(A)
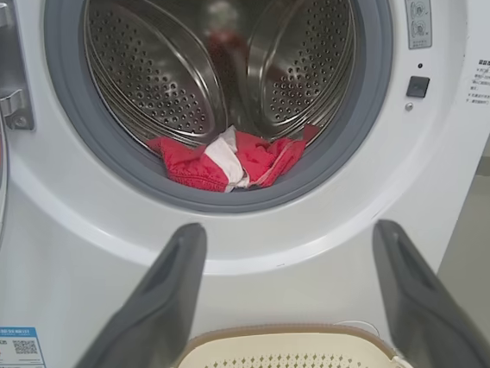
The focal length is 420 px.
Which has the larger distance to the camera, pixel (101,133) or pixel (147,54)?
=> Pixel (147,54)
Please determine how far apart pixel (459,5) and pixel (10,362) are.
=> 69.3 centimetres
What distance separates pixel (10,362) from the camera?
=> 58.2 centimetres
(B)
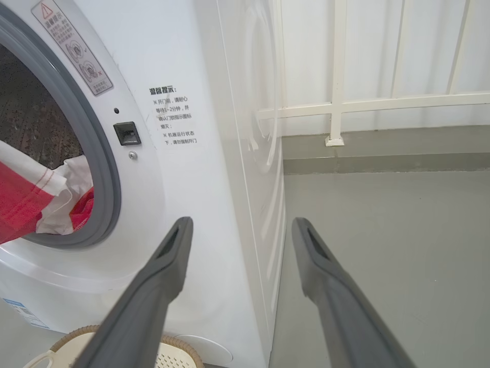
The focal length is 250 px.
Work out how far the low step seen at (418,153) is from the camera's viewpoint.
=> 97.5 centimetres
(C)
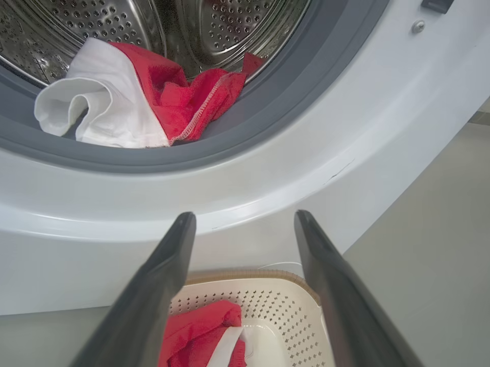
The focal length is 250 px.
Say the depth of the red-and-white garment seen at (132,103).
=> 22.3 centimetres
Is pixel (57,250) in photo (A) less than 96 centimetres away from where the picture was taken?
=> Yes
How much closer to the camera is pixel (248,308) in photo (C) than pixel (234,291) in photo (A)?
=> 12.2 centimetres
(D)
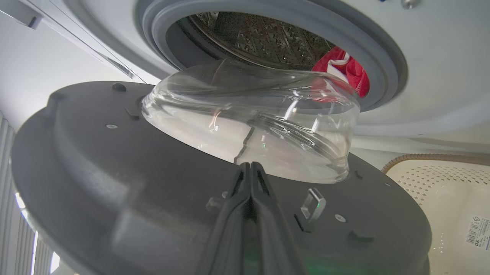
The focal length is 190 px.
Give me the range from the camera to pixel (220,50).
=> 30.9 centimetres
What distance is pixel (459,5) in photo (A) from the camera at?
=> 39.4 centimetres
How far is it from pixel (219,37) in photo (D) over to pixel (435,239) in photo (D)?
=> 53.9 centimetres
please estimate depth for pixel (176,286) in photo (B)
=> 8.4 centimetres
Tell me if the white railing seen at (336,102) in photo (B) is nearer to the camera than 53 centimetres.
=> No
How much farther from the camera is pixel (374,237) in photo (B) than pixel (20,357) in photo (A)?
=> 15.1 centimetres
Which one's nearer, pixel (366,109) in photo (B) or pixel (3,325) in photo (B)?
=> Pixel (3,325) in photo (B)
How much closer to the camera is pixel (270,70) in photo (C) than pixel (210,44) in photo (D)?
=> 9.2 centimetres
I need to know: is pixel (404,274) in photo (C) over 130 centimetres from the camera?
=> No
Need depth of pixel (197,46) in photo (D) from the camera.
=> 27.4 centimetres
